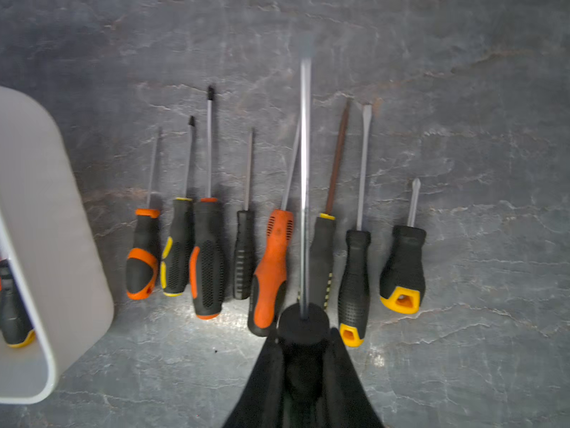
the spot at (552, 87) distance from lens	7 inches.
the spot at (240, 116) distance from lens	9 inches.
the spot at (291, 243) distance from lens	9 inches.
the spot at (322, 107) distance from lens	8 inches.
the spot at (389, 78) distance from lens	8 inches.
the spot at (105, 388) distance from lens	11 inches.
